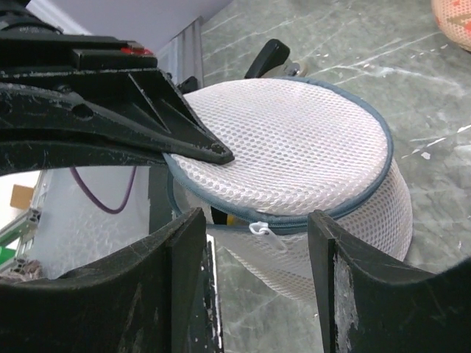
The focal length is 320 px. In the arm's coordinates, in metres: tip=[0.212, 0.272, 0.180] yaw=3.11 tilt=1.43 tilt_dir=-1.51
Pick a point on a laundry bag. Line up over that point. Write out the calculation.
Laundry bag: at (305, 135)
Spot straight below the gripper: (283, 231)
Offset right in the picture ≈ 0.009 m
Offset up in the picture ≈ 0.070 m
Picture right, in the arm's axes = (cos(yaw), sin(yaw)) = (cos(3.11), sin(3.11)) = (-1.000, 0.032)
Picture up, in the arm's axes = (-sin(yaw), cos(yaw)) = (-0.032, -1.000)
Move = offset right × picture right + offset up × picture up = 0.009 × (-1.000, 0.032) + 0.070 × (-0.032, -1.000) = (-0.011, -0.070) m
Target = tip + move = (0.212, 0.272) + (-0.011, -0.070) = (0.201, 0.202) m
Distance to move = √((-0.011)² + (-0.070)²) = 0.071 m
Lined up already (within 0.02 m)? 0.071 ≥ 0.02, so no
